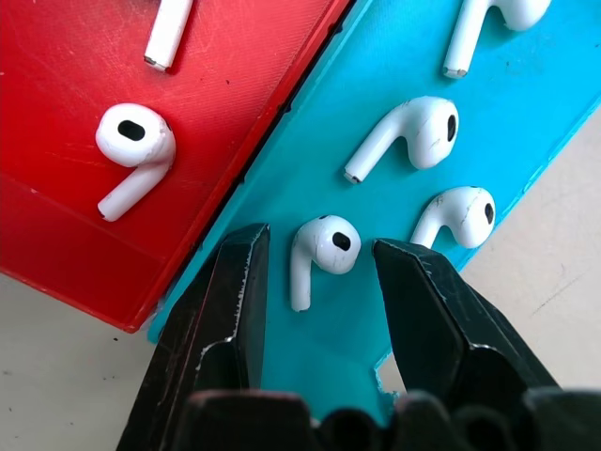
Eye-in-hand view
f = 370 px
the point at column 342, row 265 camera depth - 95 mm.
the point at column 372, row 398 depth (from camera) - 110 mm.
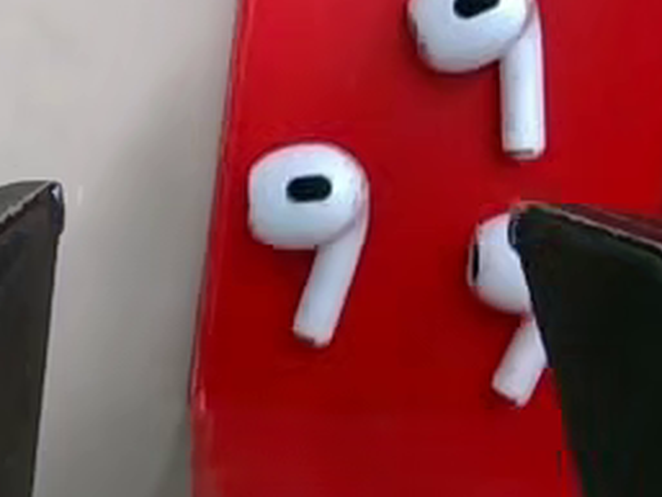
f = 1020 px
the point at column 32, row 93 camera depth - 147 mm.
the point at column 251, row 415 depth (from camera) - 160 mm.
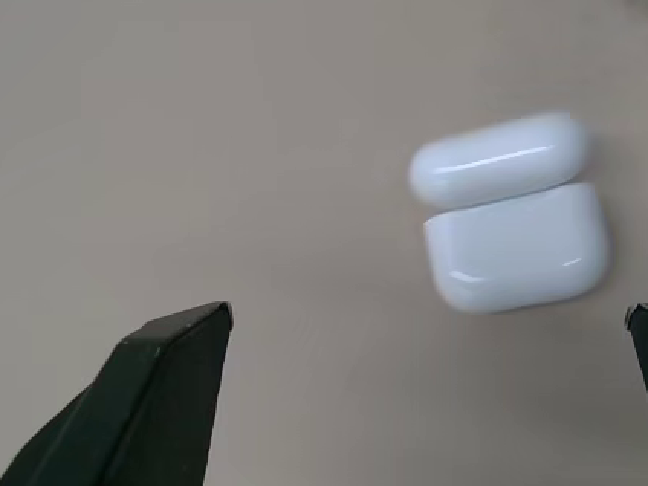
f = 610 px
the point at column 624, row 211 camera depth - 166 mm.
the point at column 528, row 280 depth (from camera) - 161 mm.
